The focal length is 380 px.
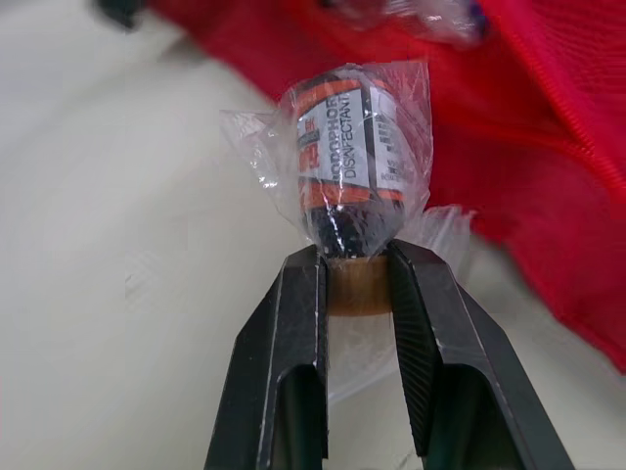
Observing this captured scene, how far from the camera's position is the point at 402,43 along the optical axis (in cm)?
13.2

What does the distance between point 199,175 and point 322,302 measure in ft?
0.266

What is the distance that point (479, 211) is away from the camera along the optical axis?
4.66 inches

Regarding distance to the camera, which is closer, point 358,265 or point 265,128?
point 358,265

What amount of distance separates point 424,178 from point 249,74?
80 millimetres

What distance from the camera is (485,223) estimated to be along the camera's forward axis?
0.118 m

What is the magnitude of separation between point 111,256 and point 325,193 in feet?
0.260

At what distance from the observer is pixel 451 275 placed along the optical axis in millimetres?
76

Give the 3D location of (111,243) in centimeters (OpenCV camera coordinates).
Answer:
(-6.7, 0.3, 12.6)

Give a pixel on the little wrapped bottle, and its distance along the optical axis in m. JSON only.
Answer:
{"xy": [351, 162], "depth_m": 0.091}

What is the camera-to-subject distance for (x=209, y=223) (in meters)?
0.127

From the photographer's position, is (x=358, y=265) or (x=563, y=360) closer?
(x=358, y=265)

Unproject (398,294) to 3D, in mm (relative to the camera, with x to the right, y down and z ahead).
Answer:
(18, 13, 84)

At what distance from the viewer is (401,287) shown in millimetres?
82

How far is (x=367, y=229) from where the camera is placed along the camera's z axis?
8.9cm

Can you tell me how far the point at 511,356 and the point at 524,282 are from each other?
0.067 metres

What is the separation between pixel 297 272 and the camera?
0.263 ft

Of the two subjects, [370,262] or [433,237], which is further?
[433,237]
